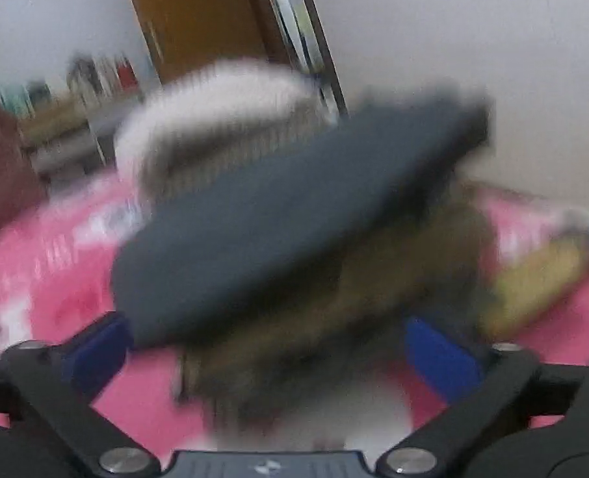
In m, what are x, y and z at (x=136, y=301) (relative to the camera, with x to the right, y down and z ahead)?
(-0.093, 0.038, 0.273)

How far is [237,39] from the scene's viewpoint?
2696 mm

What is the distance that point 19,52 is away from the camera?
2275mm

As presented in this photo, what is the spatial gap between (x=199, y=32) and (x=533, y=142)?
1.97 meters

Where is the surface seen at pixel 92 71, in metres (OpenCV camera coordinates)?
(-1.103, -0.912, 2.370)

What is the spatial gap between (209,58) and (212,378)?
2.56m

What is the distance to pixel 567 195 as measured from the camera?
1.23 meters

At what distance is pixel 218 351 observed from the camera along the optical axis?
288 mm

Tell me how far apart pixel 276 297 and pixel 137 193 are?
0.26 metres

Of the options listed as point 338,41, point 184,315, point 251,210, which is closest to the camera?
point 184,315

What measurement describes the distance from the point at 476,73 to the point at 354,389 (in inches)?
50.02

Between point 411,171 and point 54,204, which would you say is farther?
point 54,204

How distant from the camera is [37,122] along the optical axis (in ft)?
6.87

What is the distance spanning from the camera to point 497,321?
1.124ft

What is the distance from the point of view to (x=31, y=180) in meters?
1.35

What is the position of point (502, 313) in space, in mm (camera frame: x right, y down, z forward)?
(161, 59, 347)

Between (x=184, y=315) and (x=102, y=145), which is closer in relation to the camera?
(x=184, y=315)

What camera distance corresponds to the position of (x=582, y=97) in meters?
1.02

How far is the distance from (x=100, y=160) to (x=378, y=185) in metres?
2.32

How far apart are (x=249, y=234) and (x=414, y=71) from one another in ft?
4.97

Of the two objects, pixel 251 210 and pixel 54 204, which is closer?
pixel 251 210

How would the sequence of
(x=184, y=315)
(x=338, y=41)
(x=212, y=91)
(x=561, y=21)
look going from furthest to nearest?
(x=338, y=41) > (x=561, y=21) > (x=212, y=91) > (x=184, y=315)

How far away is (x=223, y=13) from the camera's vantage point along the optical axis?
2613mm
